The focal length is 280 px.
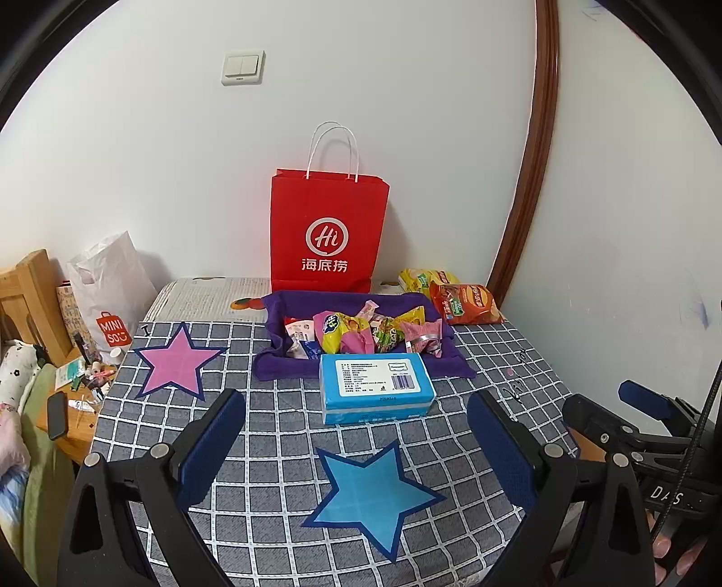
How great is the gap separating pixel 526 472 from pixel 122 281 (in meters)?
0.698

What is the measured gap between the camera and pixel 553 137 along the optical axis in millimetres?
539

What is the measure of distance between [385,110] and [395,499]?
726mm

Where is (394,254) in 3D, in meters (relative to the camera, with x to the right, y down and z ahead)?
(0.103, -0.161, 0.740)

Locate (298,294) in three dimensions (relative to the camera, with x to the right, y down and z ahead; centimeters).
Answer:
(-12.3, -4.1, 57.4)

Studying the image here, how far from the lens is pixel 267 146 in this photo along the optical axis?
0.501 meters

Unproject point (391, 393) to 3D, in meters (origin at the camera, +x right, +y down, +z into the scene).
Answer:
(0.047, 0.108, 0.363)

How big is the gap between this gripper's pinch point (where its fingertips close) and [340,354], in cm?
28.4

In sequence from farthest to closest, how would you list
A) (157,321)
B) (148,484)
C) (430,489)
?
(157,321)
(430,489)
(148,484)

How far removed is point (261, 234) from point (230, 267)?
119 mm

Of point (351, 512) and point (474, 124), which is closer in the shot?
point (351, 512)

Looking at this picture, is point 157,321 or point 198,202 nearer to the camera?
point 157,321

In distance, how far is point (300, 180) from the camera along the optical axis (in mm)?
461

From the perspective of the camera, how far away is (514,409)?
42.5 centimetres

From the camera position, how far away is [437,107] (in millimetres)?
517

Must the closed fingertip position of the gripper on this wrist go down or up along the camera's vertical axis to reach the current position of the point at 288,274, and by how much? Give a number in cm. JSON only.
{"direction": "up", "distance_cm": 12.0}

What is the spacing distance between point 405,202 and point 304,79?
0.395m

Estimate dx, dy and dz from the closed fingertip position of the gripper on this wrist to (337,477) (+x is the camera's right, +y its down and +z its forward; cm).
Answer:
(-2.3, 16.8, 17.2)

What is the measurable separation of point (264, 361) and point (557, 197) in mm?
842

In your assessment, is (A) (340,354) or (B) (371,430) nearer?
(B) (371,430)

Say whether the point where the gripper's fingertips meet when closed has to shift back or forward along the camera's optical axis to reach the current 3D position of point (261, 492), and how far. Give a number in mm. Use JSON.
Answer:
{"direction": "forward", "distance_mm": 133}

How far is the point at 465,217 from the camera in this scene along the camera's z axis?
721mm

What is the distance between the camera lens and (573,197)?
53.1cm

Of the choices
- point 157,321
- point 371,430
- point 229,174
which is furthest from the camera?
point 229,174

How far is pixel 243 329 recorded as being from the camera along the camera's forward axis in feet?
1.633

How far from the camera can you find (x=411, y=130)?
1.795 feet

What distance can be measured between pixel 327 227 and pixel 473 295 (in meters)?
0.382
